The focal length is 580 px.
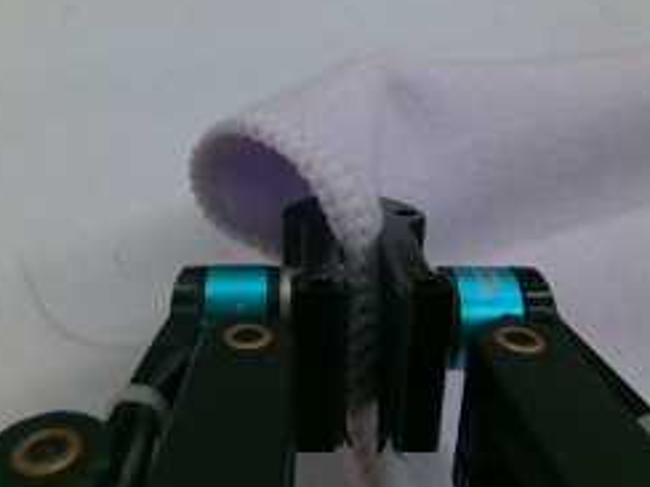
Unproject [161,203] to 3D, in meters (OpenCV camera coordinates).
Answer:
(-0.048, -0.012, 0.167)

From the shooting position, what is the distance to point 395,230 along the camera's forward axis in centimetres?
9.6

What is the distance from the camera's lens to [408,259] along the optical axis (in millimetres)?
86

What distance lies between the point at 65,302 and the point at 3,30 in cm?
11.3

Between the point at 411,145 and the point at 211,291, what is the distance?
96 mm

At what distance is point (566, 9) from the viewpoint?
278 mm

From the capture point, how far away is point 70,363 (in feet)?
0.447

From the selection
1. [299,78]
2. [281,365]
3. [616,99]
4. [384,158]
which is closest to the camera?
[281,365]

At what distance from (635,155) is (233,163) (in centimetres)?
13.9

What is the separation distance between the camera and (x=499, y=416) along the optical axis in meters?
0.066

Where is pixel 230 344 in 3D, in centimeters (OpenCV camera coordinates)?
(-1.2, 1.2, 7.0)

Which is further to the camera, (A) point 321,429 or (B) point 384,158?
(B) point 384,158

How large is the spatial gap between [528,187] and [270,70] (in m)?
0.099

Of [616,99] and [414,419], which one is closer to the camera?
[414,419]

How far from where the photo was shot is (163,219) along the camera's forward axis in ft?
0.540

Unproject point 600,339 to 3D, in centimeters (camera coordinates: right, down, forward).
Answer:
(7.9, 2.8, 17.3)

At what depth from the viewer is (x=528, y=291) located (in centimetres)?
8.4

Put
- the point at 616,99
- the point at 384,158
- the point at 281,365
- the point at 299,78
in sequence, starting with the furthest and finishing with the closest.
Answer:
1. the point at 299,78
2. the point at 616,99
3. the point at 384,158
4. the point at 281,365

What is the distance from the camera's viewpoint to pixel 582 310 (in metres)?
0.177

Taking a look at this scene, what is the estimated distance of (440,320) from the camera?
0.260 feet

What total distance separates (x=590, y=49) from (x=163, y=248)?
0.700 feet

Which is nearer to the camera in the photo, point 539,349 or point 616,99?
point 539,349

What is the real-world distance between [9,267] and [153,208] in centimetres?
4.1
